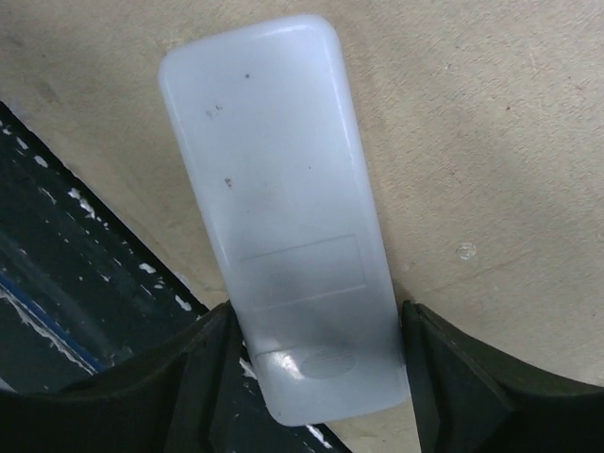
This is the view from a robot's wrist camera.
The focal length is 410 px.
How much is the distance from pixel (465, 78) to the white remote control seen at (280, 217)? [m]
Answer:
Around 0.070 metres
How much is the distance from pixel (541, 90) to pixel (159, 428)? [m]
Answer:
Around 0.130 metres
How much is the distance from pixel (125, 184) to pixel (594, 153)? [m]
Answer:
Around 0.164 metres
